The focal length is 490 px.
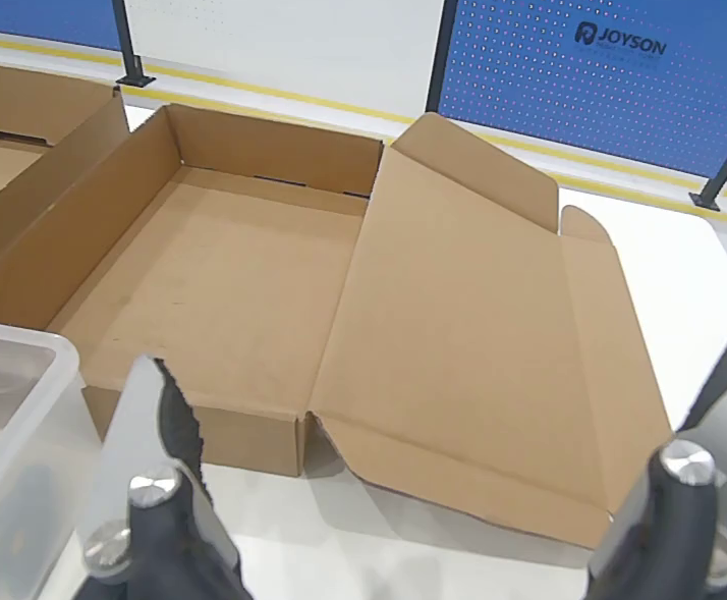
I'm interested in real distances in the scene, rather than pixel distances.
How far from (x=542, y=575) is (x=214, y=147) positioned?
47.5cm

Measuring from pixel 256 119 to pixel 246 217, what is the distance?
9.5 centimetres

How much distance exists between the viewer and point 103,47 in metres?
2.611

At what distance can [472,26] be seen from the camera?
7.007ft

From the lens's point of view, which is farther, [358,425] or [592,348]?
[592,348]

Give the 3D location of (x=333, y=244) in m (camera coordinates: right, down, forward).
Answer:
(-0.026, -0.050, 0.463)

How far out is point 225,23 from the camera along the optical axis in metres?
2.397

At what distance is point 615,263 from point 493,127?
2.114 metres

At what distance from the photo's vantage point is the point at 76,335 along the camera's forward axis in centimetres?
36.8

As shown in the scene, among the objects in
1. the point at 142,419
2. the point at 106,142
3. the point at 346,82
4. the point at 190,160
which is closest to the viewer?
the point at 142,419

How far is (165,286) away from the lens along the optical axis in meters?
0.408

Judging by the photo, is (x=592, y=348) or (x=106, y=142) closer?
(x=592, y=348)

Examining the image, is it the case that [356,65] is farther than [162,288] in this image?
Yes

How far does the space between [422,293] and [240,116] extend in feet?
0.891

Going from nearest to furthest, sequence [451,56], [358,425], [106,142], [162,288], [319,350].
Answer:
[358,425], [319,350], [162,288], [106,142], [451,56]

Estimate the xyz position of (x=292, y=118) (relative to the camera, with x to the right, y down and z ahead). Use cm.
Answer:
(-32.5, -84.9, 239.6)

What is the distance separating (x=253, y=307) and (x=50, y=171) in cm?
20.3

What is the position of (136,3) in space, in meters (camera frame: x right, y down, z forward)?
(-1.055, -1.383, 2.429)

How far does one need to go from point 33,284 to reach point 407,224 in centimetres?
27.2

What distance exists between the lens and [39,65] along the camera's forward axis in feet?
8.379

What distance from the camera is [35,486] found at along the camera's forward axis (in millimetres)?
225

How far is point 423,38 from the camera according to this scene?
7.269ft

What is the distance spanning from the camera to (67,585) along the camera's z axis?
0.823ft
